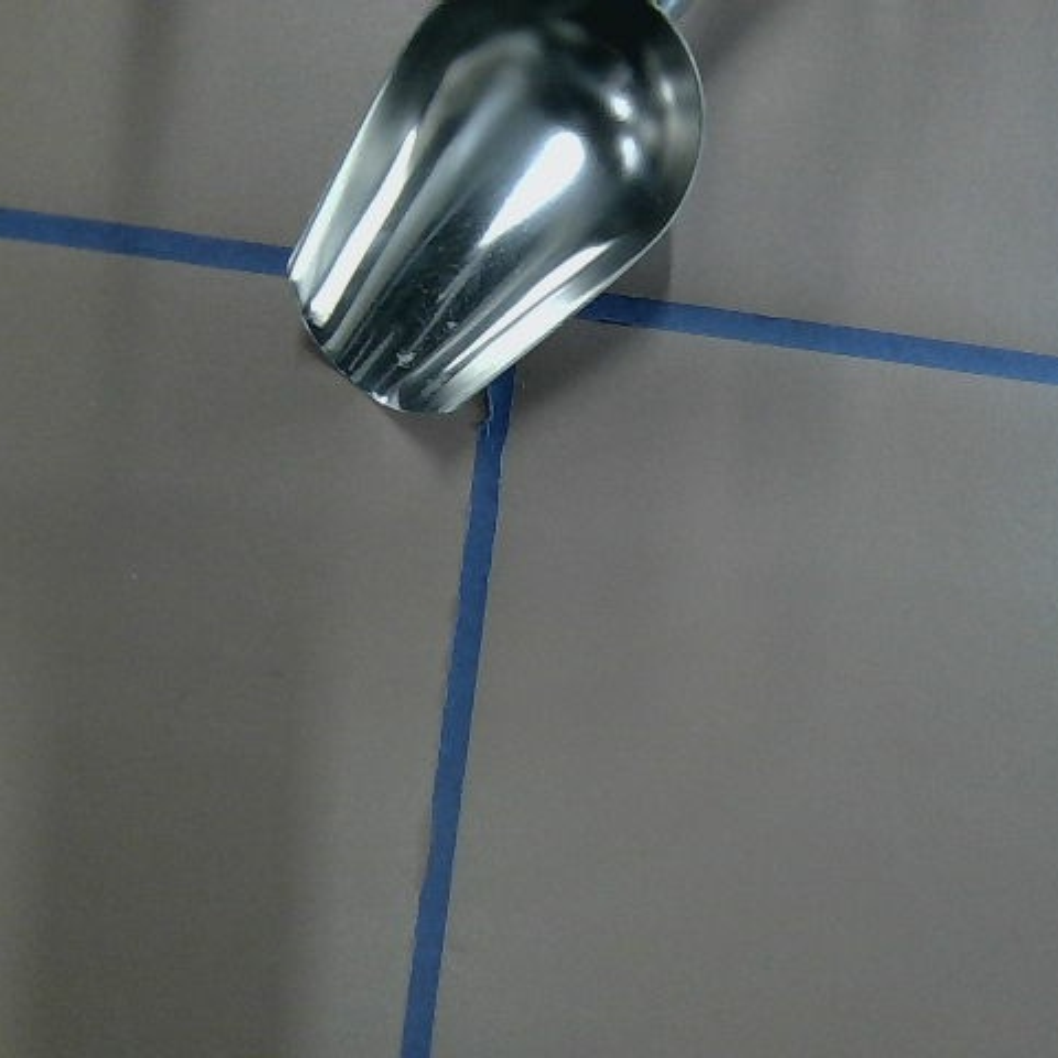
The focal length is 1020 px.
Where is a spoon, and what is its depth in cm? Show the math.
Position in the image: (525, 153)
Opposite edges: (371, 112), (636, 257)
Size in pixels = √((636 − 371)² + (257 − 112)²) = 302 px
True size ≈ 9.5 cm
Distance from the camera = focal length × true size ÷ size in pixels = 1020 × 9.5 ÷ 302 = 32.1 cm
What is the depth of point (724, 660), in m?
0.359
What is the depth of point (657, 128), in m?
0.325
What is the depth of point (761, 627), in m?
0.360
